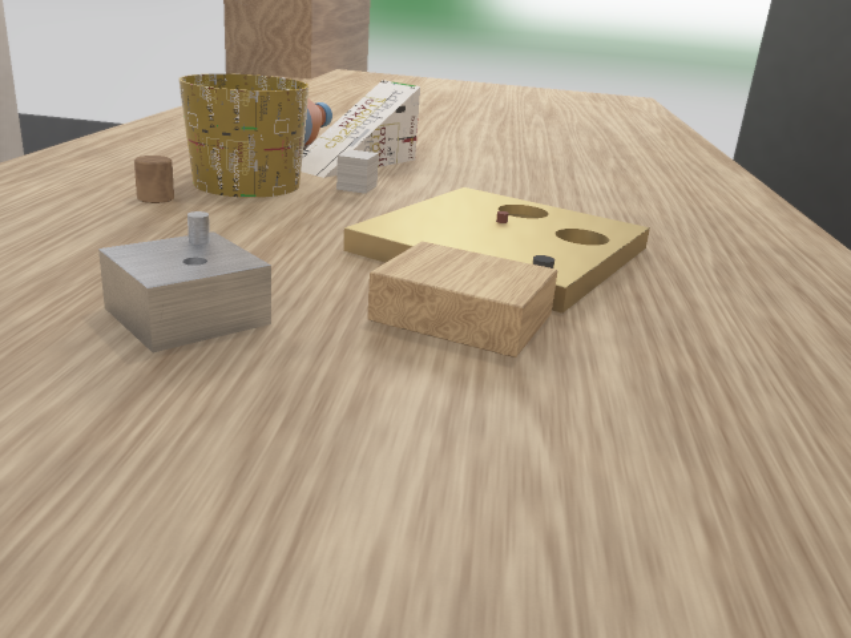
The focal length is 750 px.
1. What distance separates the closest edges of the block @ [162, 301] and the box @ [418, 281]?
5.6 centimeters.
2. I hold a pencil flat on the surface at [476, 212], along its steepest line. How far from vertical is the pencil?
90 deg.
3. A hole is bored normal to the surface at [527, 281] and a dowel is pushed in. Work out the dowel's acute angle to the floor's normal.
0 deg.
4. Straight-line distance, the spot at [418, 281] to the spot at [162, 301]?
13.7 centimeters.
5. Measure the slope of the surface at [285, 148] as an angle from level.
85 deg.
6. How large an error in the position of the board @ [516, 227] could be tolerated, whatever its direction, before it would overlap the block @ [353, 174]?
8.7 centimeters.
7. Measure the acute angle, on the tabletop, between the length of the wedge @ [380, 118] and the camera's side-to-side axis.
53 deg.
